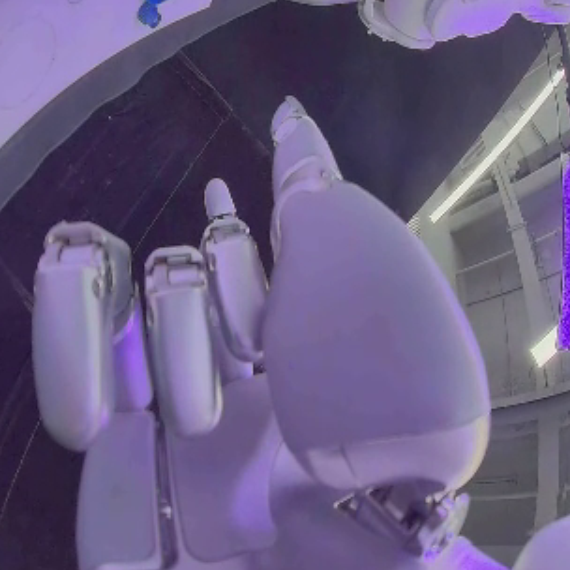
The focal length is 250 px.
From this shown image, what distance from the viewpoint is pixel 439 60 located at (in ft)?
2.59

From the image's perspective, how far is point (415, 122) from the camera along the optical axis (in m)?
0.99

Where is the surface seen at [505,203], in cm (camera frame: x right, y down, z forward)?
(220.6, -54.1, 190.0)

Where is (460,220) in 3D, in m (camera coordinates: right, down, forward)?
(2.049, -0.524, 2.499)

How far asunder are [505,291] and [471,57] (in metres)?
2.14

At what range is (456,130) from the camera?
3.249 feet

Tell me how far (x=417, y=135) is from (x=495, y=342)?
6.777 ft

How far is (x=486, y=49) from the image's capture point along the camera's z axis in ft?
2.36

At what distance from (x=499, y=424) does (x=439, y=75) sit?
69.71 inches

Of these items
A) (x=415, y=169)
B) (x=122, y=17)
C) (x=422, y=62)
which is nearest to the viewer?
(x=122, y=17)

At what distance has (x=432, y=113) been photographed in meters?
0.95

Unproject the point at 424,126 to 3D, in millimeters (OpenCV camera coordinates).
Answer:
(673, -582, 994)

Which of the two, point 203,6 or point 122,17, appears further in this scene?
point 203,6

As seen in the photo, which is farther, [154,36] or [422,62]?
[422,62]

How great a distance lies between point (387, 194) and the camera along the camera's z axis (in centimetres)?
124.4

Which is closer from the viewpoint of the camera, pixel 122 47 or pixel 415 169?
pixel 122 47

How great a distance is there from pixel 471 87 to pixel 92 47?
4.596ft

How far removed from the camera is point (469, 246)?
8.058 feet

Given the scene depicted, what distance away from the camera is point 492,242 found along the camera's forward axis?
2.22 m

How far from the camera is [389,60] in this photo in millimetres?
817

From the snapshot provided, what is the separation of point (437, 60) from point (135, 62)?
1.16m

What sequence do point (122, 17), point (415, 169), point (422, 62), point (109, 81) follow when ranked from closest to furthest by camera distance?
point (122, 17), point (109, 81), point (422, 62), point (415, 169)

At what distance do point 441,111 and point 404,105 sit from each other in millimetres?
209
